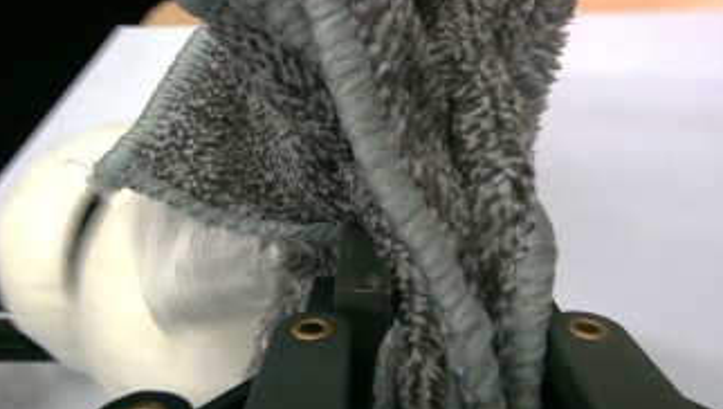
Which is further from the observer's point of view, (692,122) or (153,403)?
(692,122)

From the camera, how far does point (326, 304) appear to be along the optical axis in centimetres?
8.6

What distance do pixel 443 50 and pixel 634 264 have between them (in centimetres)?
17.0

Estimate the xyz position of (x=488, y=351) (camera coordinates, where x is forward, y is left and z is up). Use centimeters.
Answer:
(6.8, -1.8, -2.1)

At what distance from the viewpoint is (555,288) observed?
0.702ft

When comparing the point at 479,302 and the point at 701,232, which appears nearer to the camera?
the point at 479,302

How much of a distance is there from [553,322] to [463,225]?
2.1 centimetres

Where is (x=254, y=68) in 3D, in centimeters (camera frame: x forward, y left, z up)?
(8.2, 1.7, 2.2)

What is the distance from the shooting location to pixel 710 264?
0.625 ft

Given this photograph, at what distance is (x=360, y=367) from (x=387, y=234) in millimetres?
22

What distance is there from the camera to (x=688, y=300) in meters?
0.189

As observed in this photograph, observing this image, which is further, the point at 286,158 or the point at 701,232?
the point at 701,232

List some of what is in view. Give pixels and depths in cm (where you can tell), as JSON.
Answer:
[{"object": "panda", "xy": [131, 279]}, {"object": "grey towel", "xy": [412, 178], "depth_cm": 7.2}]

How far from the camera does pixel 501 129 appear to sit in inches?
3.04

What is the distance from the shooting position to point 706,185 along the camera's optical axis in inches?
8.13

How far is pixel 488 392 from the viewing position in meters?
0.066

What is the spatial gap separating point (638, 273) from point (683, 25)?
146mm

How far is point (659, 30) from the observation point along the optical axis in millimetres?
261
